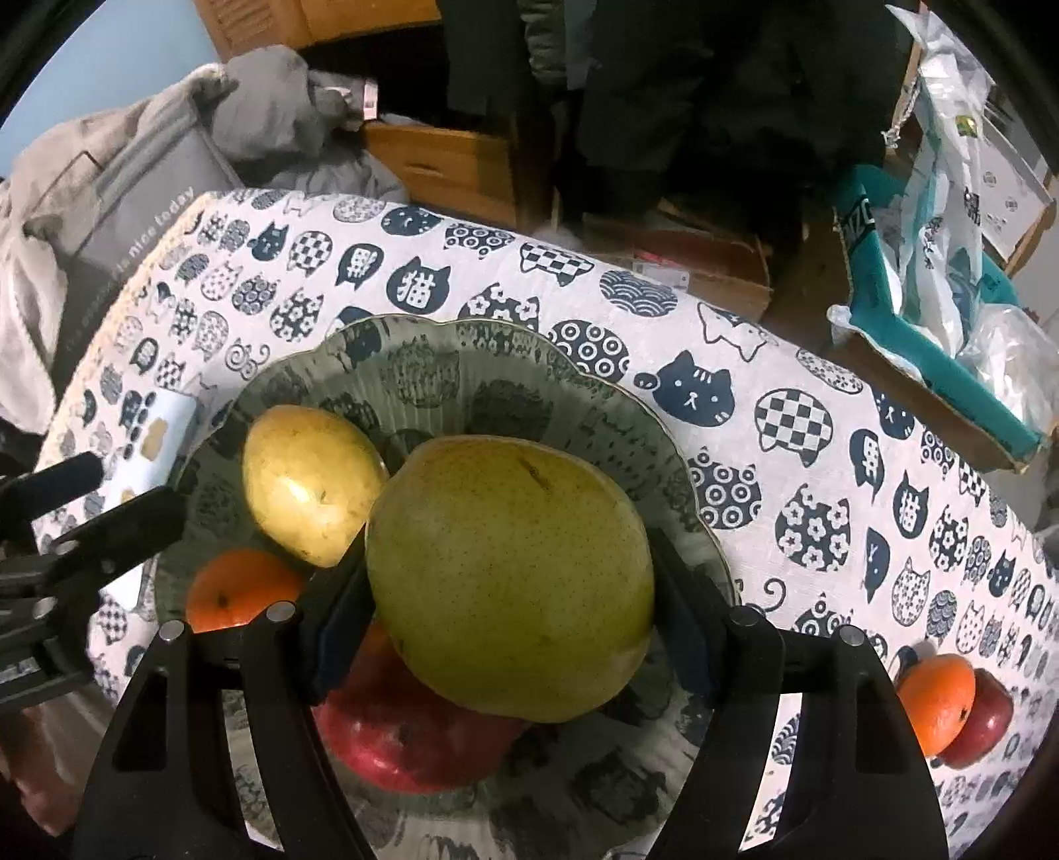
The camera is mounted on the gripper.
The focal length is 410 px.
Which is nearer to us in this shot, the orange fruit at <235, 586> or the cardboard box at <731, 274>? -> the orange fruit
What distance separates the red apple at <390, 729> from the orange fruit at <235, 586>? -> 8.7 centimeters
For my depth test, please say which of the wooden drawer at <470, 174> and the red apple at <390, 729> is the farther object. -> the wooden drawer
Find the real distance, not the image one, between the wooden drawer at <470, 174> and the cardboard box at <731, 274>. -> 44.7 centimeters
